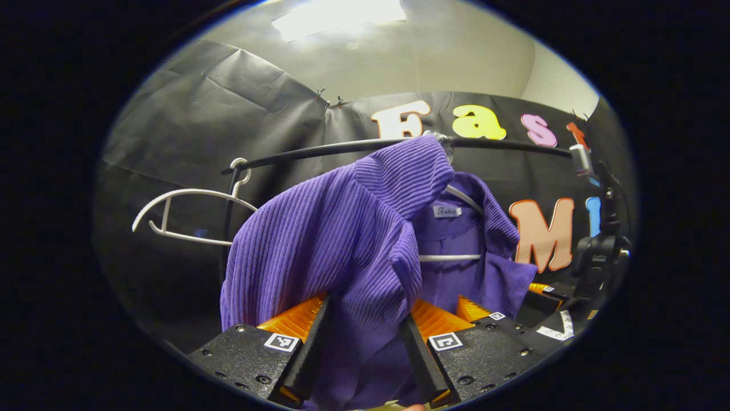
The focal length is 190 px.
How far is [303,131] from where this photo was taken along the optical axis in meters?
0.656

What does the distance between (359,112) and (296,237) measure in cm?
87.6

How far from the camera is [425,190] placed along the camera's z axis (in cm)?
11.1

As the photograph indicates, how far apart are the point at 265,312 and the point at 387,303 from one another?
81 mm

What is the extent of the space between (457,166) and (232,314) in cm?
65.6

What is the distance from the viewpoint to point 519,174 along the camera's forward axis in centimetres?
44.3

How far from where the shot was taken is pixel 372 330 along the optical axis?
10.3 centimetres

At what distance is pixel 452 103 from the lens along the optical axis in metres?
0.626

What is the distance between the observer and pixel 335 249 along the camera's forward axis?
112mm

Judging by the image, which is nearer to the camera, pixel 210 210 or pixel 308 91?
pixel 210 210

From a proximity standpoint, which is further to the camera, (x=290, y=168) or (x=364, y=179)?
(x=290, y=168)

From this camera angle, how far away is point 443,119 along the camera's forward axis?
24.25 inches

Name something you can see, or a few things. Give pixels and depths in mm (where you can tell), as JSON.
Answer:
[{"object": "shirt", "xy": [341, 240], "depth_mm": 114}, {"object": "rail", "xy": [341, 147], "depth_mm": 243}, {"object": "empty hanger", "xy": [188, 214]}]

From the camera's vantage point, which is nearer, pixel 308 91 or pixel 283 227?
pixel 283 227

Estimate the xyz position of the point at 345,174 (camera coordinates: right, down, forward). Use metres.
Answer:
(-0.013, -0.025, 0.121)

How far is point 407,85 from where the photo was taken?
1.355 metres

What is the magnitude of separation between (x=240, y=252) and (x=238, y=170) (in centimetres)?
27.8

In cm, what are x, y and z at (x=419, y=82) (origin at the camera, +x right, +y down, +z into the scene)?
(52.2, -134.1, 127.9)
